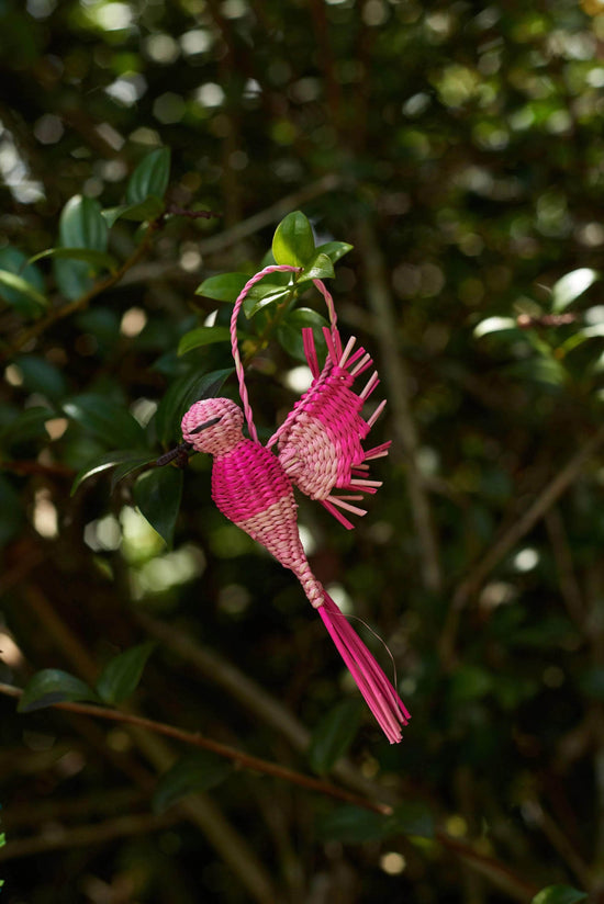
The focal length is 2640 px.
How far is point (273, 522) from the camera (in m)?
1.05
